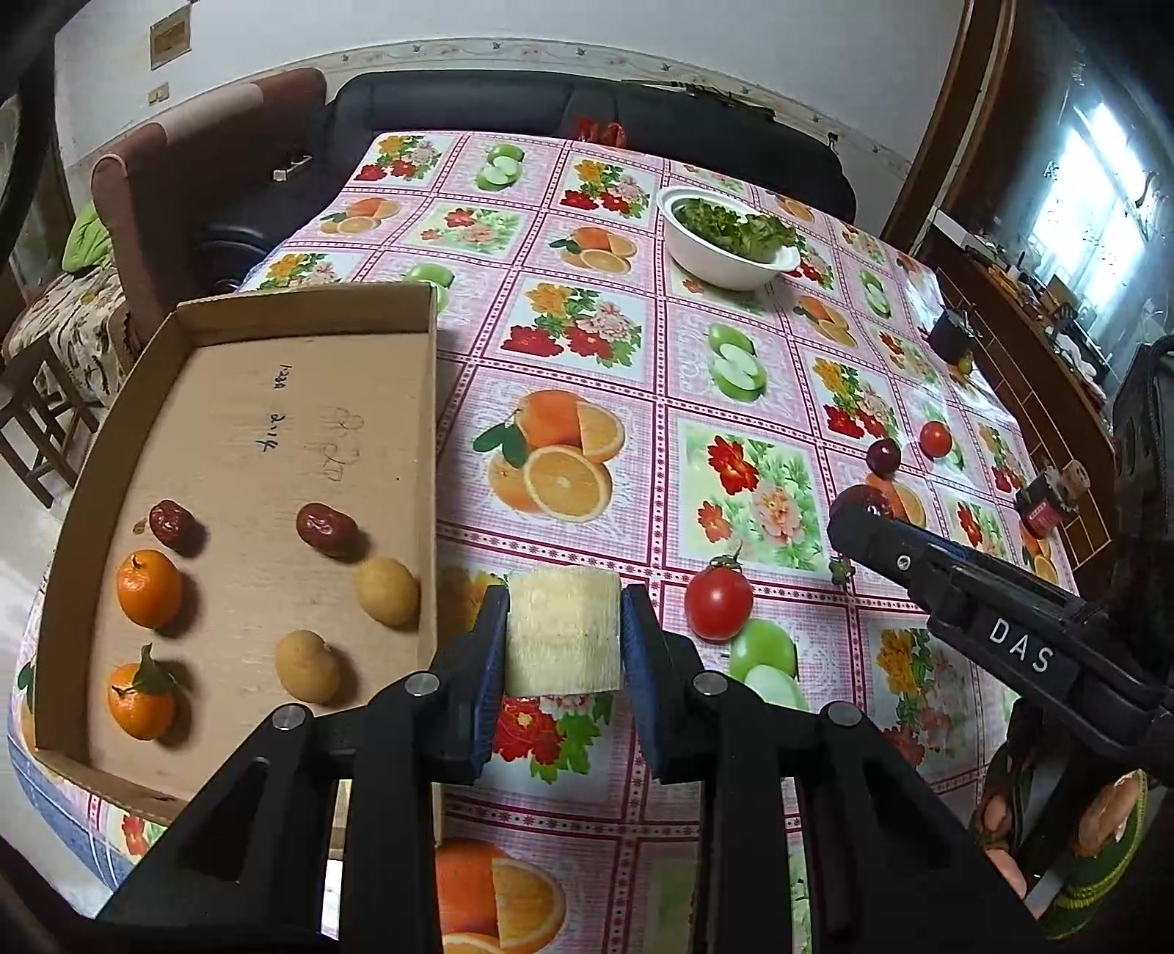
Relative to the camera, where is the orange citrus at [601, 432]? Axes are x right, y down, z forward; units are centimeters.
=> [2.1, -2.8, 26.0]
